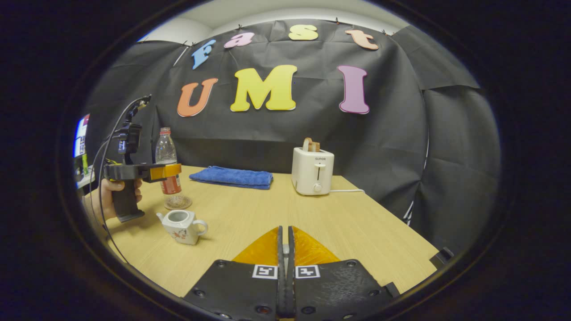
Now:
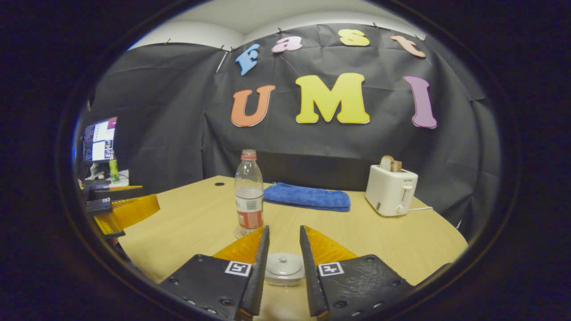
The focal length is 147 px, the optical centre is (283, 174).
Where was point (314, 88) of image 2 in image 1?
[249, 79]
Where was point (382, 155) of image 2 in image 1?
[304, 138]
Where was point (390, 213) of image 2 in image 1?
[307, 192]
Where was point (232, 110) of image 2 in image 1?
[179, 102]
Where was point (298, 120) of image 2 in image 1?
[232, 109]
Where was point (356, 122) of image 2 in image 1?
[282, 109]
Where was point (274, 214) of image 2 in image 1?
[200, 191]
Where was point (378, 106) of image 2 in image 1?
[305, 94]
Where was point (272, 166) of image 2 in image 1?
[209, 151]
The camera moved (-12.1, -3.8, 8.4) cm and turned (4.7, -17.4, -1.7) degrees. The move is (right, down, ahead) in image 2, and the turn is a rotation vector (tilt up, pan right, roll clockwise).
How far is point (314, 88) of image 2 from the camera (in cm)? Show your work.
In image 1: (249, 79)
Lens distortion: too large to triangulate
Depth by eye ≈ 63.5 cm
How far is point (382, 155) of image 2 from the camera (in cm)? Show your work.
In image 1: (304, 138)
Lens distortion: too large to triangulate
Depth by eye ≈ 56.5 cm
